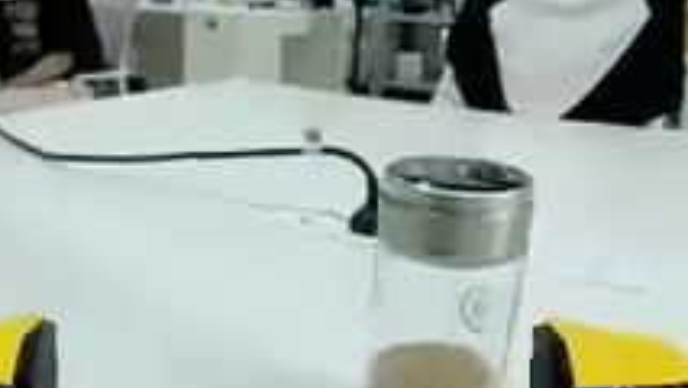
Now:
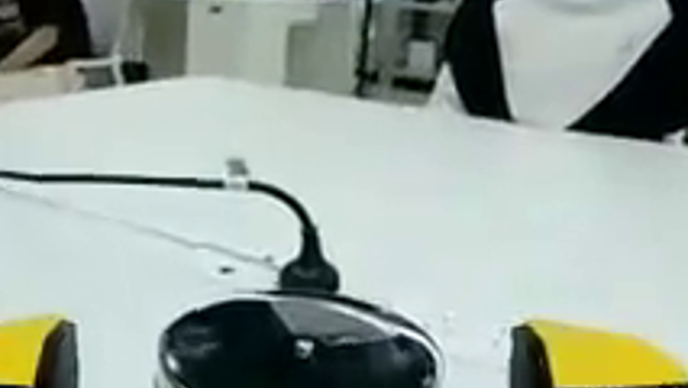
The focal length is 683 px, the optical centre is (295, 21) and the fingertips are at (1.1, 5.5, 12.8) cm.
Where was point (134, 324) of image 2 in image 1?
[226, 276]
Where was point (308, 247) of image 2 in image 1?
[372, 195]
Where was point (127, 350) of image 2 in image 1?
[220, 300]
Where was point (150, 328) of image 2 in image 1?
[243, 277]
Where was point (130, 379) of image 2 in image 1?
[224, 325]
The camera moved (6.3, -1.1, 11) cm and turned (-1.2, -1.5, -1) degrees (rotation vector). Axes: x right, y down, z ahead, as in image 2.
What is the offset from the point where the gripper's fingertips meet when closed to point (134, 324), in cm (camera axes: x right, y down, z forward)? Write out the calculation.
In image 1: (226, 276)
Lens distortion: too large to triangulate
Estimated depth ≈ 33.2 cm
Right of the camera ≈ -8.6 cm
Down from the camera ≈ 16.2 cm
Offset = (right, down, depth) - fingertips = (-8.6, 16.2, 33.2) - (1.1, 5.5, 12.8) = (-9.7, 10.7, 20.4) cm
Between the fingers? no
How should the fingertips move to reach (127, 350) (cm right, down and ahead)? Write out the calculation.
In image 1: (220, 300)
Lens distortion: too large to triangulate
Estimated depth ≈ 30.5 cm
Right of the camera ≈ -8.3 cm
Down from the camera ≈ 16.4 cm
Offset = (right, down, depth) - fingertips = (-8.3, 16.4, 30.5) - (1.1, 5.5, 12.8) = (-9.4, 10.9, 17.7) cm
Between the fingers? no
